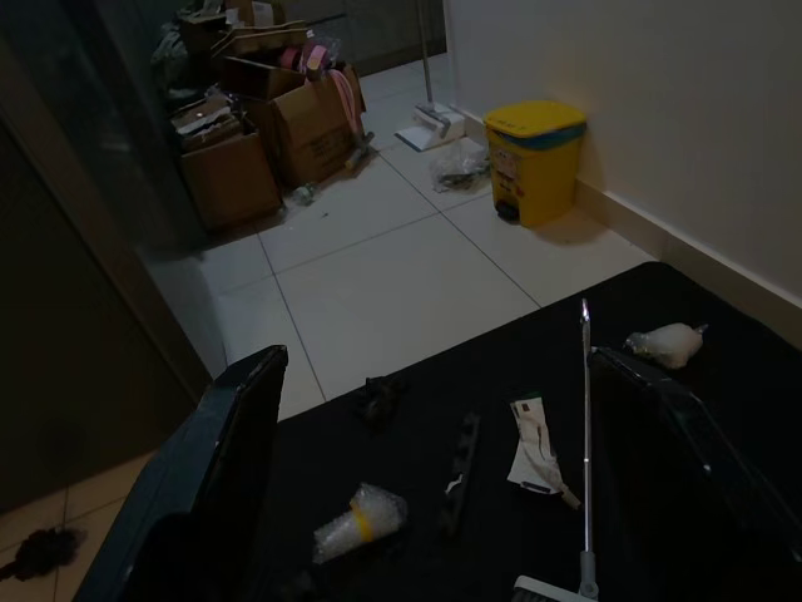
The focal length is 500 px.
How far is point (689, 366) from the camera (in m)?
0.954
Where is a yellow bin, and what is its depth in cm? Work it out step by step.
Location: (535, 137)
Edge pixels: (491, 168), (576, 159)
Size in pixels = √((576 - 491)² + (168 - 159)²) = 85 px
Real size ≈ 22.2 cm
Distance = focal length × real size / size in pixels = 500 × 22.2 / 85 = 130.6 cm
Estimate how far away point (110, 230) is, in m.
0.723
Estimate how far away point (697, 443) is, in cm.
7.4
